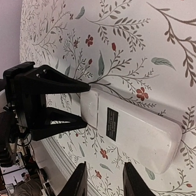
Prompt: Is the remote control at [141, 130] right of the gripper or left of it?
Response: Right!

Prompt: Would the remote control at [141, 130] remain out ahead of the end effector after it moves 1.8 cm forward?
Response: Yes

